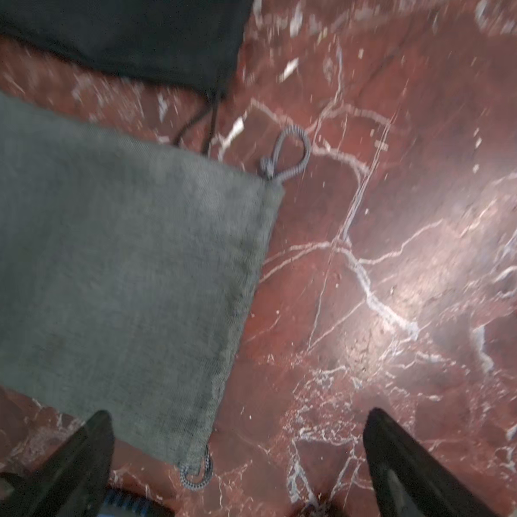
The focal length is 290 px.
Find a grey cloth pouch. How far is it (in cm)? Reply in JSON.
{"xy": [110, 234], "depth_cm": 22.2}
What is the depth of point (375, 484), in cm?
8.8
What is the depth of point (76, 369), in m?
0.232
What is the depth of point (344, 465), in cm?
21.0
